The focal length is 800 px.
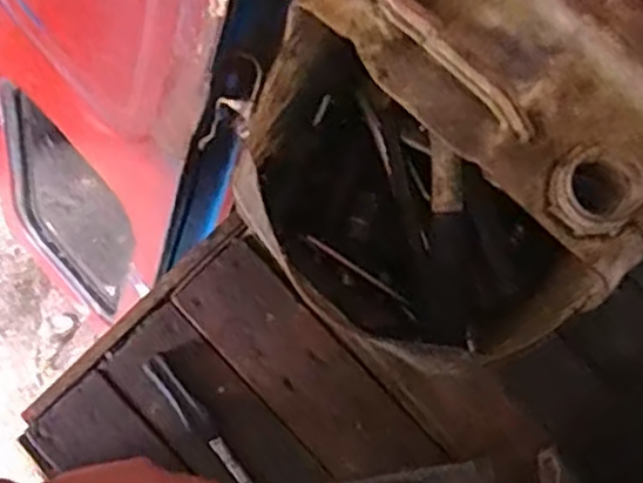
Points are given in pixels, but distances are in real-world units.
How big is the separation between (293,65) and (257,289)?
0.781ft

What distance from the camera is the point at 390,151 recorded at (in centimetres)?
76.4

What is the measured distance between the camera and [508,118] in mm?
552

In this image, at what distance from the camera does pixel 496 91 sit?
1.725 feet

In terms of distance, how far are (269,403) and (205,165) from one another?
24.9 centimetres

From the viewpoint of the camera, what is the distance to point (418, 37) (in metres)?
0.532

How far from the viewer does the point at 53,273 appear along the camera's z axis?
4.466 feet

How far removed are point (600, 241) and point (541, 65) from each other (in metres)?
0.124

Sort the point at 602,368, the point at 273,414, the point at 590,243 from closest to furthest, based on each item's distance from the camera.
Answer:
the point at 590,243, the point at 273,414, the point at 602,368

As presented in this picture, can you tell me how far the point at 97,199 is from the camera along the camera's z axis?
68.00 inches

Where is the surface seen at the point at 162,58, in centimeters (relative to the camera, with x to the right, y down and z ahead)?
(-13.4, -15.2, 66.8)

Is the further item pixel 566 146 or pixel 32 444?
pixel 32 444

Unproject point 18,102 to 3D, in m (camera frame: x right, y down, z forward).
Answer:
(-0.396, -0.180, 1.021)

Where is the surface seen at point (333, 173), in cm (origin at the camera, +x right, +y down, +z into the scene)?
(1.0, -6.4, 77.2)

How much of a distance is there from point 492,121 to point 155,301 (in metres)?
0.398

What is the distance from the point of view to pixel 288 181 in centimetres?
77.4

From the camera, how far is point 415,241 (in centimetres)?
76.5

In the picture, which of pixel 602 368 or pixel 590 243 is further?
pixel 602 368

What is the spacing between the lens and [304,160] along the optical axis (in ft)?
2.529

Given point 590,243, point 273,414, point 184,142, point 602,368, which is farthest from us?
point 602,368

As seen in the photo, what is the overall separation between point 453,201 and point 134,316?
333 mm

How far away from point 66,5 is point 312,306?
374 mm

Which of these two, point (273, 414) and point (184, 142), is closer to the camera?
point (184, 142)
